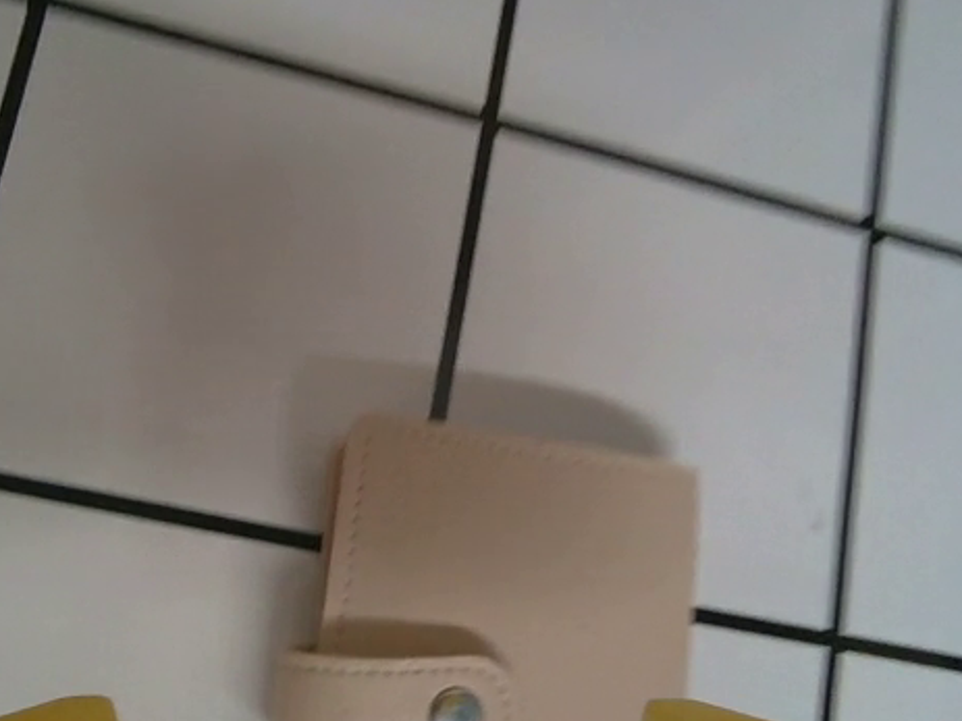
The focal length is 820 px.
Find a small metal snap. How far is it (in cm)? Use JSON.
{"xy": [456, 715], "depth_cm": 14.8}
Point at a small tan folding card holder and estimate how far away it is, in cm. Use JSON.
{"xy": [508, 661], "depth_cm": 15.8}
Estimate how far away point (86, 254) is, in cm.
16.6
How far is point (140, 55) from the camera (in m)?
0.173
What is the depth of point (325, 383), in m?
0.172
